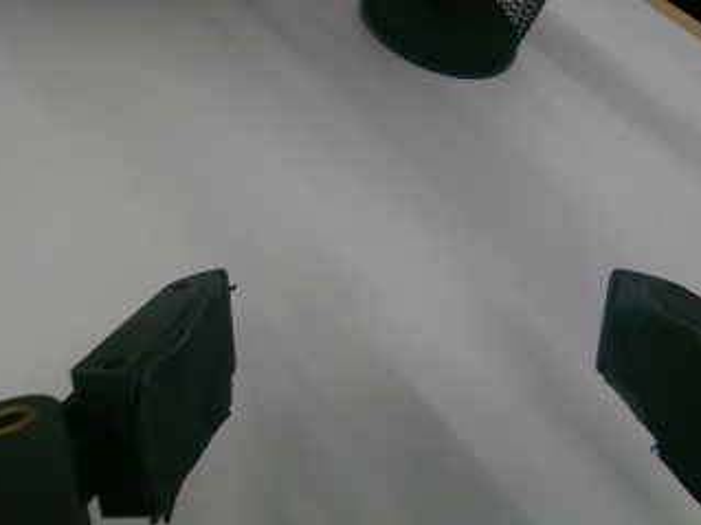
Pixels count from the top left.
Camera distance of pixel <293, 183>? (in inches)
6.4 inches
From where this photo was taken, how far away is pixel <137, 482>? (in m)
0.065 meters
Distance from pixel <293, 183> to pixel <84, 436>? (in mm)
113 millimeters
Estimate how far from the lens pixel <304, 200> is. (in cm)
16.0 centimeters
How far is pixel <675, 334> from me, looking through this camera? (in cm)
7.1 centimeters
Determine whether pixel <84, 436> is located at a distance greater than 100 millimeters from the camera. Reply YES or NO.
NO
